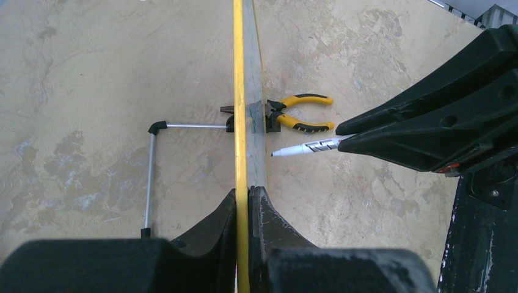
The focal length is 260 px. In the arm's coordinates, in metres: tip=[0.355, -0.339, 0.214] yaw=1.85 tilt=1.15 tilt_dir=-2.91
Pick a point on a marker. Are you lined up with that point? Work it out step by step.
Marker: pixel (326, 144)
Where the gripper would land if lowered vertically: (248, 191)
Gap right in the picture ≈ 0.072 m
Gap up in the picture ≈ 0.051 m
Picture right, in the arm's axes = (cos(yaw), sin(yaw)) = (cos(1.85), sin(1.85)) = (-0.276, 0.961)
Picture up, in the arm's axes = (-sin(yaw), cos(yaw)) = (-0.961, -0.276)
Move = gap right · picture right + gap up · picture up = 0.072 · (-0.276, 0.961) + 0.051 · (-0.961, -0.276) = (-0.069, 0.055) m
Target = tip + move = (0.355, -0.339) + (-0.069, 0.055) = (0.286, -0.284) m
Distance to move = √((-0.069)² + 0.055²) = 0.088 m
Lined up (within 0.02 m)? 0.088 ≥ 0.02, so no
